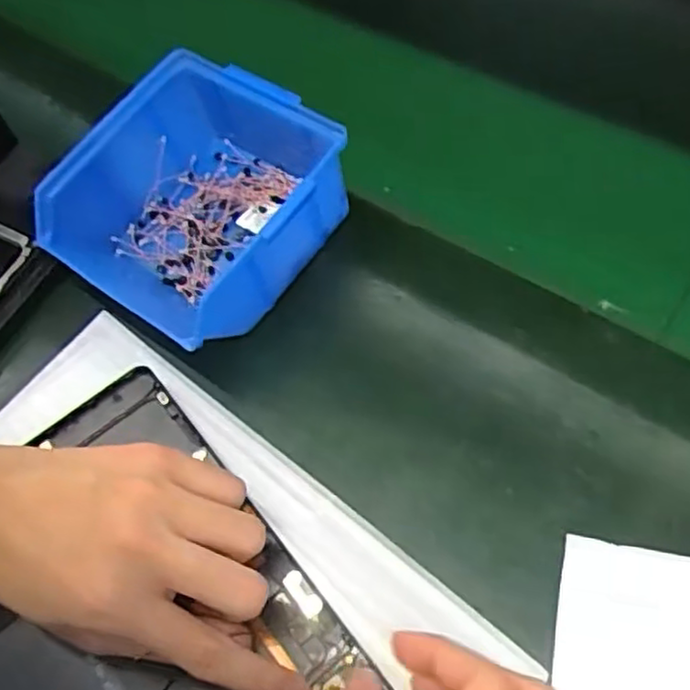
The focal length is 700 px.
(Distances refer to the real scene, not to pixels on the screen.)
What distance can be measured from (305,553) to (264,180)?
21.7 centimetres

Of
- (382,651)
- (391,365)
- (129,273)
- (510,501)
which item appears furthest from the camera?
(129,273)

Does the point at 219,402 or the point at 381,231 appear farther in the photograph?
the point at 381,231

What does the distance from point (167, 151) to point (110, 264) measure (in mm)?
75

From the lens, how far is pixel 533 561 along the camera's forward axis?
1.001 ft

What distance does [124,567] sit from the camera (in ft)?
0.82

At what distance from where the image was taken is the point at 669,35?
0.54m

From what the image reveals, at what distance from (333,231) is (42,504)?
0.21 metres

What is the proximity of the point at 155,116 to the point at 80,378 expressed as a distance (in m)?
0.15

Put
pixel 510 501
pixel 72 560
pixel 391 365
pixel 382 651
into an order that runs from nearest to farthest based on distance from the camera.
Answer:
pixel 72 560
pixel 382 651
pixel 510 501
pixel 391 365

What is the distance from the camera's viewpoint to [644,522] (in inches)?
12.17

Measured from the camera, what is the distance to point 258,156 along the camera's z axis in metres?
0.42

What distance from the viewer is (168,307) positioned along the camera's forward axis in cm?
38.7

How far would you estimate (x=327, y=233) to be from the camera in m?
0.39

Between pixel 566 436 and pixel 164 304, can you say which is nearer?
pixel 566 436

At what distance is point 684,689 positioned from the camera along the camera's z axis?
0.898 ft

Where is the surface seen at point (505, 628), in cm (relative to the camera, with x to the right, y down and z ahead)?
(6.6, 11.7, 28.8)

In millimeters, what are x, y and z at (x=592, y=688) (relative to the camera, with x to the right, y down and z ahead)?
(97, 135, 274)

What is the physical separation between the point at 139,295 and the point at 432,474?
0.638ft

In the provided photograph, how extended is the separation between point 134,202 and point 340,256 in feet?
0.42

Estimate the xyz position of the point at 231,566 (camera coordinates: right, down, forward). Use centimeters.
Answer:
(-4.3, 8.5, 26.8)

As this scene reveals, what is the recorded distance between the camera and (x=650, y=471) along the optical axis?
0.32 metres

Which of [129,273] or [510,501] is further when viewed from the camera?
[129,273]
